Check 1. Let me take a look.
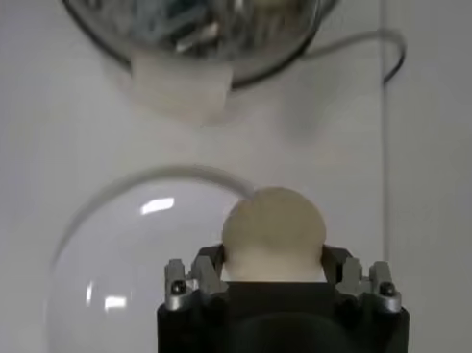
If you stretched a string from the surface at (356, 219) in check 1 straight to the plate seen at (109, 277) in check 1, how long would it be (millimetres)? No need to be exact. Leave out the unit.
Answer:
374
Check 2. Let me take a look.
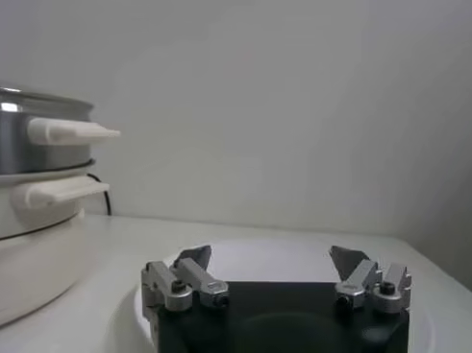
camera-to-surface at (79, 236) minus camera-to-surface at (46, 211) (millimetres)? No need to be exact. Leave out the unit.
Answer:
63
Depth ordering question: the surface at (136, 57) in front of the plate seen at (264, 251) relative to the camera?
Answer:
No
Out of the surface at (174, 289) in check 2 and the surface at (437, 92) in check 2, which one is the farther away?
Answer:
surface at (437, 92) in check 2
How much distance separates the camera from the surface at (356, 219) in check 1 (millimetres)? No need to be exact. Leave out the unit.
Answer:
497
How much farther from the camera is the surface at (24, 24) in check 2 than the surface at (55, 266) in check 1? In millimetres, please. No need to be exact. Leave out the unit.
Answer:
244
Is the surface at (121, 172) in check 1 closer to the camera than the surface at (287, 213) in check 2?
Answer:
Yes
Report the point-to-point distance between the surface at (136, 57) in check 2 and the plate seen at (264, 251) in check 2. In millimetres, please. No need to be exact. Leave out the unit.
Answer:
462
